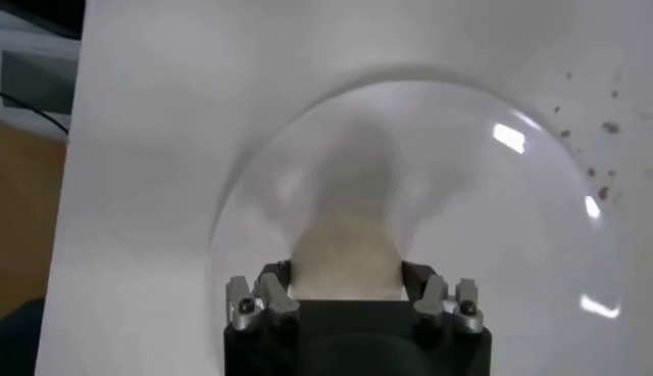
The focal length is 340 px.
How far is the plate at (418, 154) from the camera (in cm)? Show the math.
Physical size ≈ 31.6 cm
Opposite edges: (244, 171), (615, 264)
Size in pixels = √((615 − 244)² + (264 − 171)²) = 382 px
Distance from the camera = focal length × physical size / size in pixels = 340 × 31.6 / 382 = 28.1 cm
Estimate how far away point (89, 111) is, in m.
0.259
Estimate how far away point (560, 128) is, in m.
0.287
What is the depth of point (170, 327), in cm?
26.1
